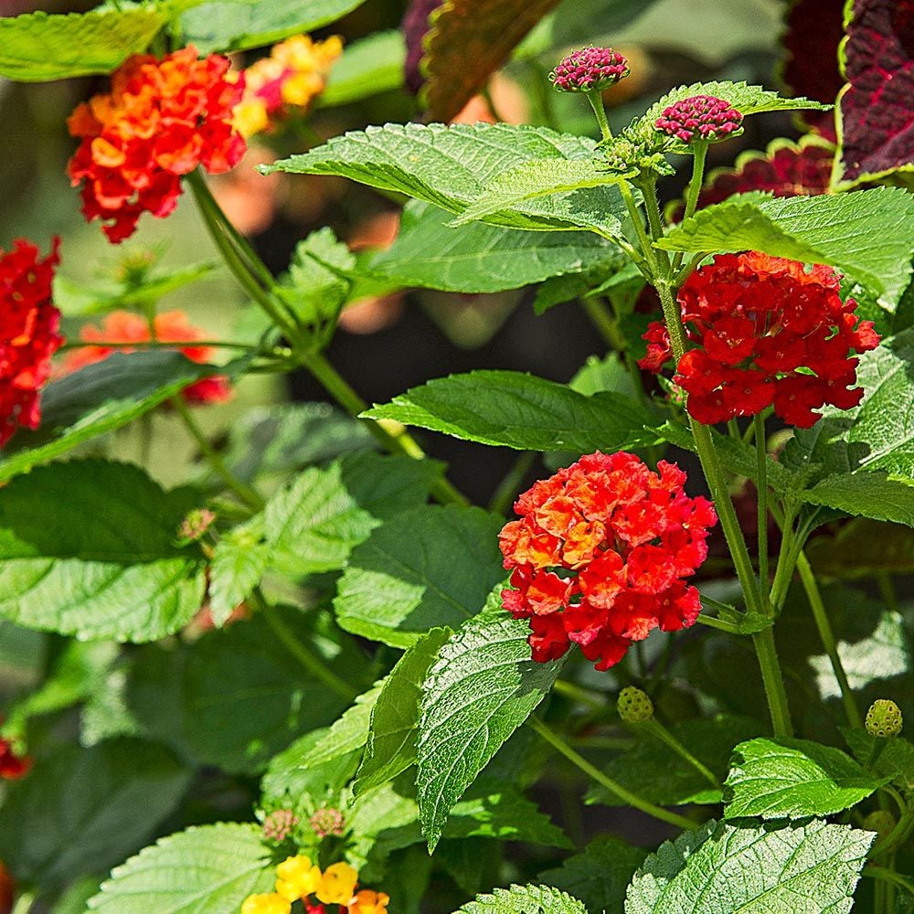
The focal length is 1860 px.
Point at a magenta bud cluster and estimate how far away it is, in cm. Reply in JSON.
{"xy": [699, 119], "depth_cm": 29.3}
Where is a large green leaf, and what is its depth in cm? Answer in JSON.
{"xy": [464, 170], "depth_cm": 32.3}
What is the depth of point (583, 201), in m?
0.32
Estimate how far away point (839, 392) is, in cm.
31.2
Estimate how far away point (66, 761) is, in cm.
47.5
